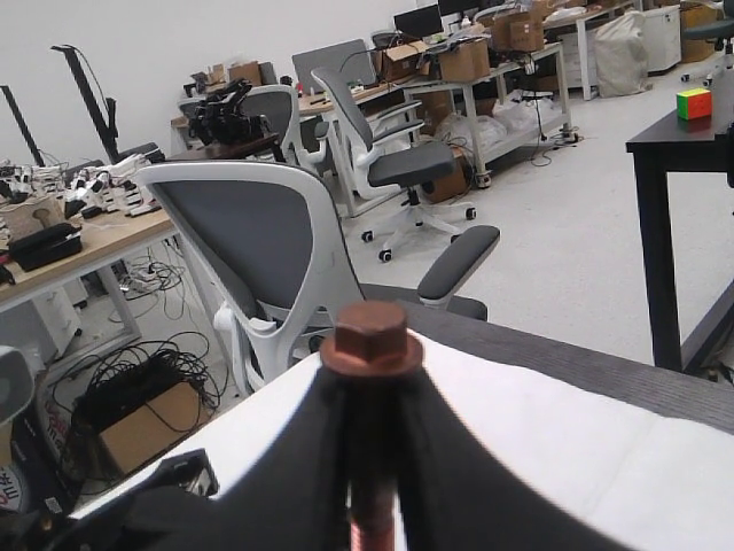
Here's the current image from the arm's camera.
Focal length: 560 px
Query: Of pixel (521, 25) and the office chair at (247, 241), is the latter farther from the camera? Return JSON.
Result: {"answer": false}
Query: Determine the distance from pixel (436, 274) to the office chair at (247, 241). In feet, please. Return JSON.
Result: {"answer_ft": 1.3}
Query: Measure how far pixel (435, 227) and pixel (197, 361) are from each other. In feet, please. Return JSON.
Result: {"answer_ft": 4.8}
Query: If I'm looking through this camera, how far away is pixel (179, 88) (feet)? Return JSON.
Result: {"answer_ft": 14.8}
